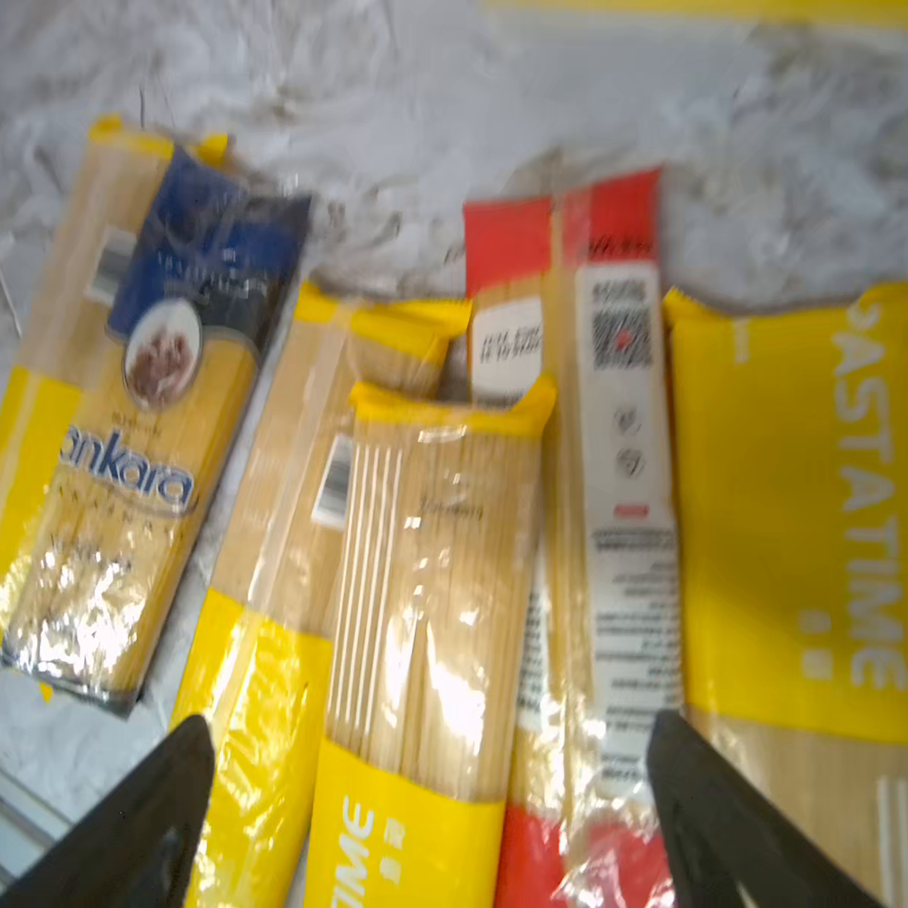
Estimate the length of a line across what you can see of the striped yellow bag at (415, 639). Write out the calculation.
Actual size ≈ 7.8 cm
Edges: (334, 633), (521, 648)
Size in pixels = √((521 - 334)² + (648 - 633)²) = 188 px
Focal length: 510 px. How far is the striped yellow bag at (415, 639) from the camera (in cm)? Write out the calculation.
Distance from the camera = focal length · actual size / size in pixels = 510 · 7.8 / 188 = 21.2 cm
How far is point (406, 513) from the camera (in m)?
0.20
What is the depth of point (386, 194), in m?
0.27
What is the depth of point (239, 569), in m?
0.24
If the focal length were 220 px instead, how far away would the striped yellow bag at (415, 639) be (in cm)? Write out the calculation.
Distance from the camera = focal length · actual size / size in pixels = 220 · 7.8 / 188 = 9.1 cm
